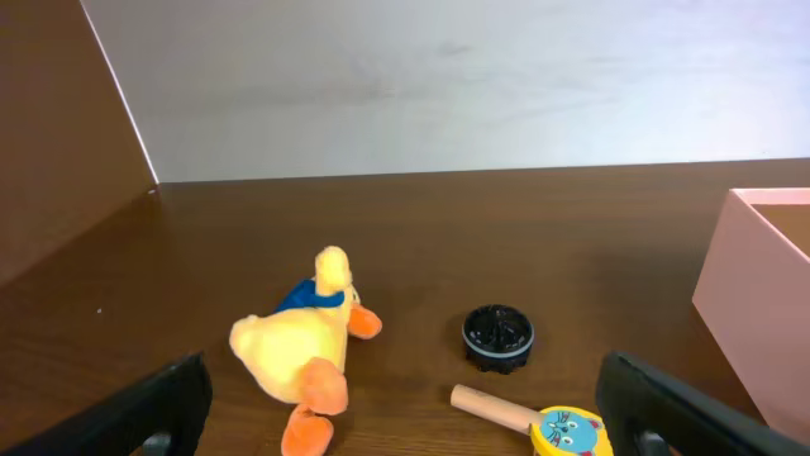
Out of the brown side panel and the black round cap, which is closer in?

black round cap

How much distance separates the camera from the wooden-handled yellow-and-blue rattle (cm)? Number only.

24.5

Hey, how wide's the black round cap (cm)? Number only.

5.0

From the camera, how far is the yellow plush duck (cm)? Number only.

26.8

